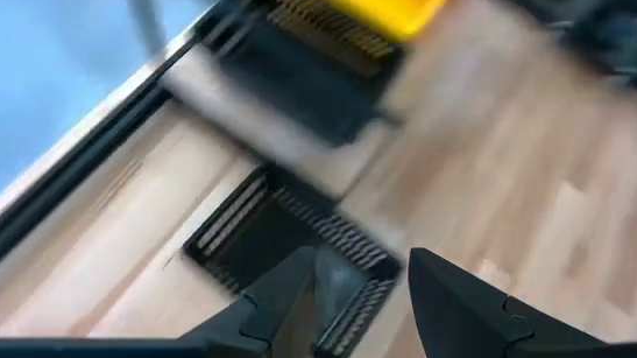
Ignoring left-right and up-down, how far ahead of the fingers along the gripper's axis is the black basket seen at [276, 216]?
A) 12 centimetres
B) 24 centimetres
Answer: B) 24 centimetres
Is the target, the black basket seen at [276, 216], left or right of where the fingers are?
A) right
B) left
Answer: B) left
